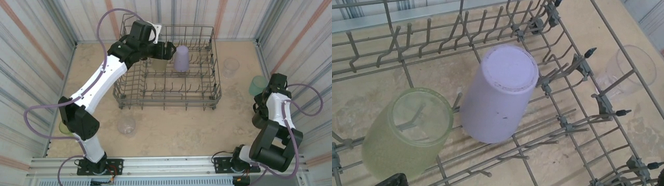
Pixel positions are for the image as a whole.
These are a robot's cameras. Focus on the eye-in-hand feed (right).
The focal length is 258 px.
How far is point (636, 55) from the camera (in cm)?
47.7
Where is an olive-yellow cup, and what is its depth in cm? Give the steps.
Location: (406, 133)
Endpoints: (376, 118), (438, 152)
Size in the image = √((438 - 376)² + (152 - 118)²) = 71 px
Actual size ≈ 6.6 cm
Distance = focal length · actual size / size in the image = 258 · 6.6 / 71 = 24.0 cm
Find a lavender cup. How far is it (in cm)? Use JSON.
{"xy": [500, 93], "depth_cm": 25.5}
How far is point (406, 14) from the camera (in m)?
0.473
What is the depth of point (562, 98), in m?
0.477
